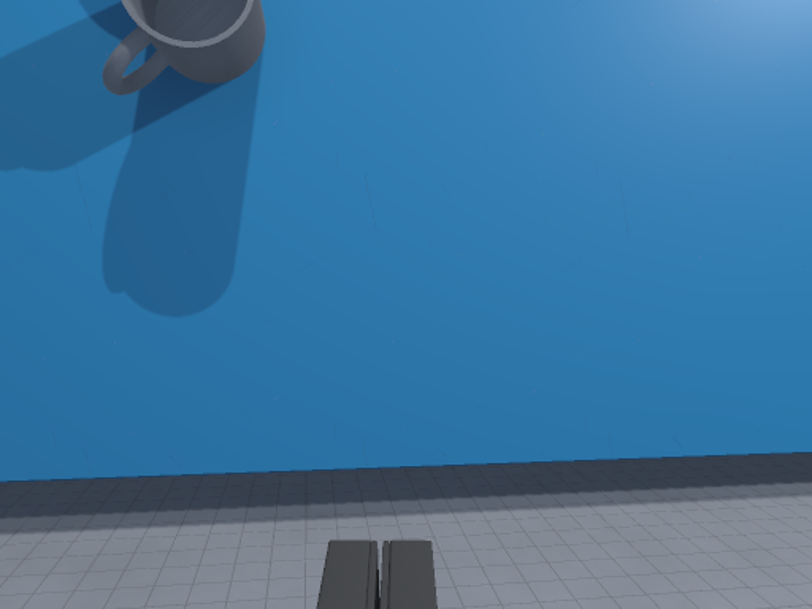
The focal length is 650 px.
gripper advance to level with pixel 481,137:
356mm.
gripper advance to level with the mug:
292mm.
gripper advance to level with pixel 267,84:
349mm.
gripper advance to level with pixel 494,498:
276mm.
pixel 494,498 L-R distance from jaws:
Right: 74mm.
